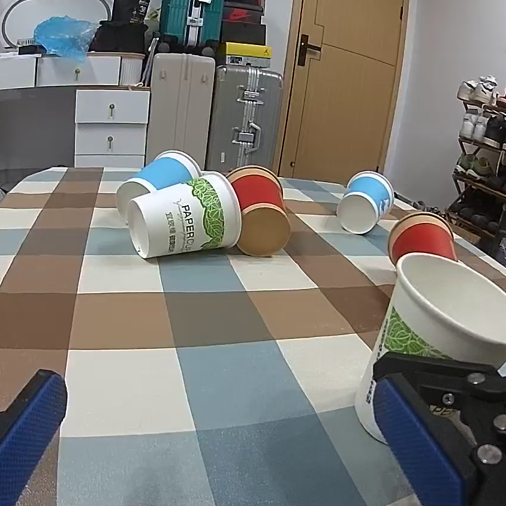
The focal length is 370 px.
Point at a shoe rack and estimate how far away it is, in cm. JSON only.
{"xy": [503, 156], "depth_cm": 136.8}
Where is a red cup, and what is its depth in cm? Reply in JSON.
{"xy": [419, 232], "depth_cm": 30.8}
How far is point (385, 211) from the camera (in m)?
0.46
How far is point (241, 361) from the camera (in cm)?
21.9
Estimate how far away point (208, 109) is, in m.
1.67
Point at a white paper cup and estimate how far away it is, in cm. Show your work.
Location: (190, 216)
Edges: (179, 183), (189, 251)
Size in pixels = √((189 − 179)² + (251 − 183)²) = 69 px
Actual size ≈ 6.0 cm
Depth = focal length × actual size ÷ size in pixels = 370 × 6.0 ÷ 69 = 32.2 cm
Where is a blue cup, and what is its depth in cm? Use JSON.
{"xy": [173, 167], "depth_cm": 39.2}
